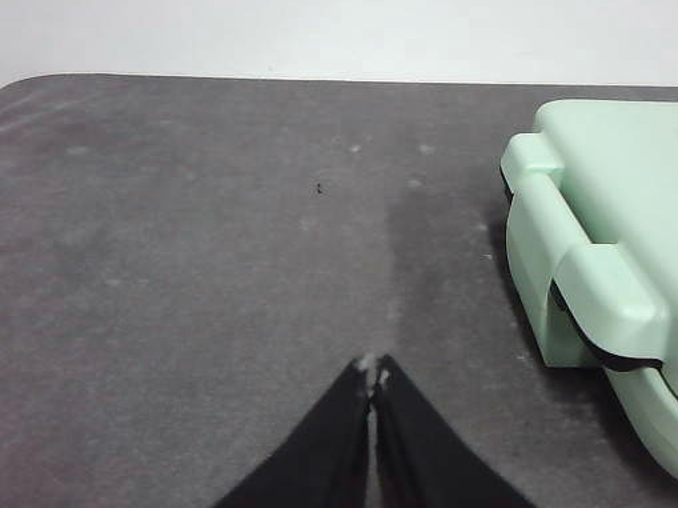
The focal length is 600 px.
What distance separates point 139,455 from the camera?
10.31 inches

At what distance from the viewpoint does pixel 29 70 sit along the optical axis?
0.700 meters

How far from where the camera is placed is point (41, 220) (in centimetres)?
42.4

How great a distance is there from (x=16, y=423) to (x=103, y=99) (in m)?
0.445

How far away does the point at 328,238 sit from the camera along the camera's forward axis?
406 millimetres

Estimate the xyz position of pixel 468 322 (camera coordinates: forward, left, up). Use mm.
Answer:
(332, -71, -38)

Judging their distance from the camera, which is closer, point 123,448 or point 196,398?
point 123,448

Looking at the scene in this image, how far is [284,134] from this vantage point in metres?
0.560

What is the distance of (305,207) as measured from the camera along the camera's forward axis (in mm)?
441

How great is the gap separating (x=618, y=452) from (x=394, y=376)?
0.649 ft

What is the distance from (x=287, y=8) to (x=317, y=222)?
0.342 m

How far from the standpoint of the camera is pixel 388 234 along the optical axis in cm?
41.1

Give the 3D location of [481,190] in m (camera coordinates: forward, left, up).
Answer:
(0.465, -0.111, 0.050)

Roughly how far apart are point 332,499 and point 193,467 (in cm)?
19.4

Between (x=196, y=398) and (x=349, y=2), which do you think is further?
(x=349, y=2)

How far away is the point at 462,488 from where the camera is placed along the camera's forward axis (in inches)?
2.97
